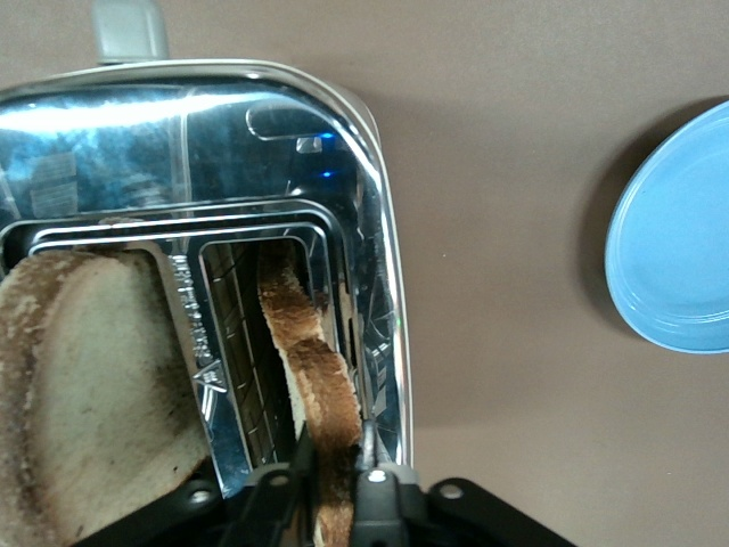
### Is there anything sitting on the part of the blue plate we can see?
No, the visible part of the blue plate is empty.

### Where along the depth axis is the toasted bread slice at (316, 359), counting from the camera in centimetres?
~14.2 centimetres

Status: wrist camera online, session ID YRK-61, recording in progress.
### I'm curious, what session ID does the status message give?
The session ID is YRK-61.

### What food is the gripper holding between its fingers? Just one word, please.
Bread

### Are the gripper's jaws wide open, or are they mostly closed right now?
Mostly closed

